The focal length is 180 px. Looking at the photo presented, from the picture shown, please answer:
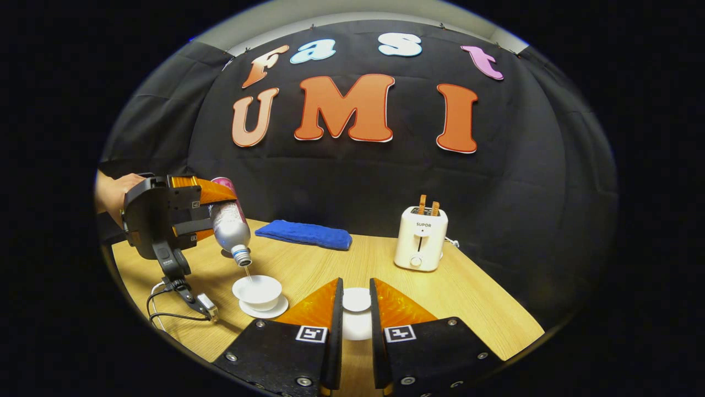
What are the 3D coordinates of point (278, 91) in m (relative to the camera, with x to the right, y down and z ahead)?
(-0.347, -0.577, 0.595)

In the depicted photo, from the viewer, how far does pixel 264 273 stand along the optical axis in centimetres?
36.4

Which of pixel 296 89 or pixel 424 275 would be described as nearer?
pixel 424 275

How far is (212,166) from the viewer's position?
0.755 m

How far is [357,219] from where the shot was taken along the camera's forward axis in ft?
2.212

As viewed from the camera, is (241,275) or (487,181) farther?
(487,181)

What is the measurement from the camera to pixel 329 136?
60.9 centimetres

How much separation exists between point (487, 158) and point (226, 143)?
119.3 centimetres

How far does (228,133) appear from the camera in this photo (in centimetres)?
68.6

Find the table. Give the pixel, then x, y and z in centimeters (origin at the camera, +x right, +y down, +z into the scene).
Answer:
[467, 298], at (24.2, 22.9, 26.5)

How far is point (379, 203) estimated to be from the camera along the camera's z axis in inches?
25.15

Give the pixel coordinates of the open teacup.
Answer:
(257, 289)

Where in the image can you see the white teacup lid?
[357, 300]

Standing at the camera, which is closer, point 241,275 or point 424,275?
point 241,275

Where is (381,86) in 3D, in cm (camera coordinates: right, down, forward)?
(10.1, -48.2, 50.5)

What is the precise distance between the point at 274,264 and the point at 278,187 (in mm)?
404

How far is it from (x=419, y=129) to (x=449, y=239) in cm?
47.6

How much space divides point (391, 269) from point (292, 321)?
1.328 feet

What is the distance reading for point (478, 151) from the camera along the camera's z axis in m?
0.481

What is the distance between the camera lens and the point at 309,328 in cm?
6.8
